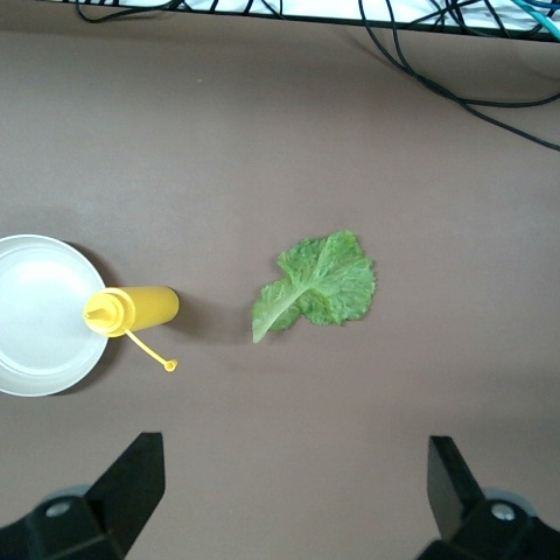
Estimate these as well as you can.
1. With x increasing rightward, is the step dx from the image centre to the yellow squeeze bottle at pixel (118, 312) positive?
No
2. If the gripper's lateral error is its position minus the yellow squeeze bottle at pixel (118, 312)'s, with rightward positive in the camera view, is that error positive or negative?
Positive
